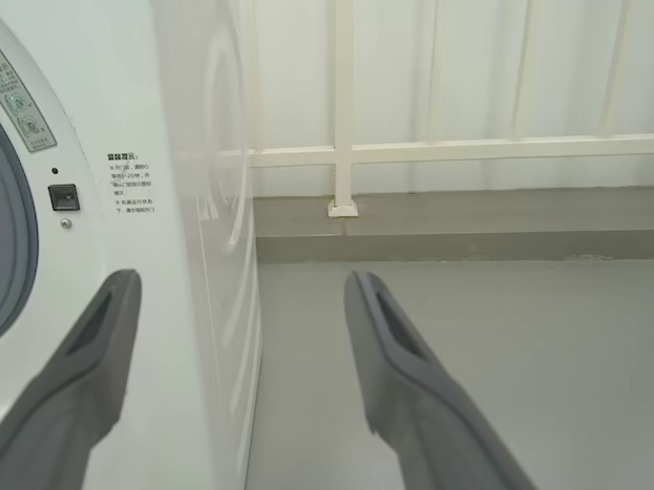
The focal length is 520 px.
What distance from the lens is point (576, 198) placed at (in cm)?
145.1

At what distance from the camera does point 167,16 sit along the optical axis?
33.4 centimetres

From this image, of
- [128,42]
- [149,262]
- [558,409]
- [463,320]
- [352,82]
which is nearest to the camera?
[128,42]

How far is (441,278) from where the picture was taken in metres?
1.23

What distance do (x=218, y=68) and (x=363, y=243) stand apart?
795 millimetres

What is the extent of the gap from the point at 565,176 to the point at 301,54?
77.3 centimetres

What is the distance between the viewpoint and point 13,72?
33.7 centimetres

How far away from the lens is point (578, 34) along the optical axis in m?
1.30

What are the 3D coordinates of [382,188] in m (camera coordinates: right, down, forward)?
(0.144, -0.159, 1.495)

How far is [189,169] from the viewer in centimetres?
38.8

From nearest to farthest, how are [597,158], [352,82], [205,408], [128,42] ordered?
[128,42] < [205,408] < [352,82] < [597,158]

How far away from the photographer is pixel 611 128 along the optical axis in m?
1.33

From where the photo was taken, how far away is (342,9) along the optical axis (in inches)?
46.22

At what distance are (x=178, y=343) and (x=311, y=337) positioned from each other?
0.61m

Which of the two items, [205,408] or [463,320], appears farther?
[463,320]

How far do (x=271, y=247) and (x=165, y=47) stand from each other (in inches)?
37.38

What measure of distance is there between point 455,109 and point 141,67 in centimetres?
114.6

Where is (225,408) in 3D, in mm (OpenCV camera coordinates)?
(-110, 175, 541)

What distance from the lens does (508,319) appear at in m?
1.08

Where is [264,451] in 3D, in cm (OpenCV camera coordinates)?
(-9.5, 30.5, 75.7)

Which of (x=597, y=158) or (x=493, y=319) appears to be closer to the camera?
(x=493, y=319)

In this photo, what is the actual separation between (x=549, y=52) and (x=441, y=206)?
1.400 ft
